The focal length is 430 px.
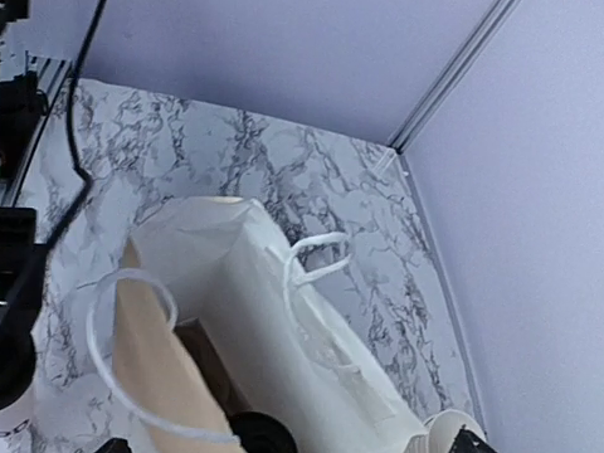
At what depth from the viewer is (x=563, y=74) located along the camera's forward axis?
0.60 metres

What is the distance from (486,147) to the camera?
746 millimetres

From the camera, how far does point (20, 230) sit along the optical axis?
0.735 ft

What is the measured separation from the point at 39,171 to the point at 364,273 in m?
0.53

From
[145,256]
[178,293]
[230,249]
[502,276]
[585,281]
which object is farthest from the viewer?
[502,276]

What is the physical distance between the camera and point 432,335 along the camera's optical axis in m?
0.68

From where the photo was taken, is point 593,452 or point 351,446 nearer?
point 351,446

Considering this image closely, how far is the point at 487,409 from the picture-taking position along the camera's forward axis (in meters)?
0.63

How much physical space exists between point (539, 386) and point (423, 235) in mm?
364

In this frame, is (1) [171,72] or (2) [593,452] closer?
(2) [593,452]

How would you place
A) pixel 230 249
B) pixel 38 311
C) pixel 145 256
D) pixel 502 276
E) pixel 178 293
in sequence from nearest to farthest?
pixel 38 311
pixel 145 256
pixel 230 249
pixel 178 293
pixel 502 276

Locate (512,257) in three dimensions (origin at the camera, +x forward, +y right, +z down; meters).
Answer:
(0.654, 0.345, 0.048)

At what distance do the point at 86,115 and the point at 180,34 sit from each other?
0.22 meters

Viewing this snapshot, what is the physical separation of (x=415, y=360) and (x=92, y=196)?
1.770 ft

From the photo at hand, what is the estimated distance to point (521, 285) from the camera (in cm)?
62.7

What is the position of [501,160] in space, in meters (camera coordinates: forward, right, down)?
(0.708, 0.352, -0.118)

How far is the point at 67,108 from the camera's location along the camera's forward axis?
2.107 ft

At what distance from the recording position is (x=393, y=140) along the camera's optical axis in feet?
3.28

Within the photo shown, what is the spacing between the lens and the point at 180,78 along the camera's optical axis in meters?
0.79

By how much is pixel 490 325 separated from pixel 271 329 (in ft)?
1.54

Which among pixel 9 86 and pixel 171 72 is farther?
pixel 171 72

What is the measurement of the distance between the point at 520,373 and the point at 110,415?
1.894ft

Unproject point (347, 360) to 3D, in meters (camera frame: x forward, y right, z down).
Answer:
(0.287, 0.032, 0.091)
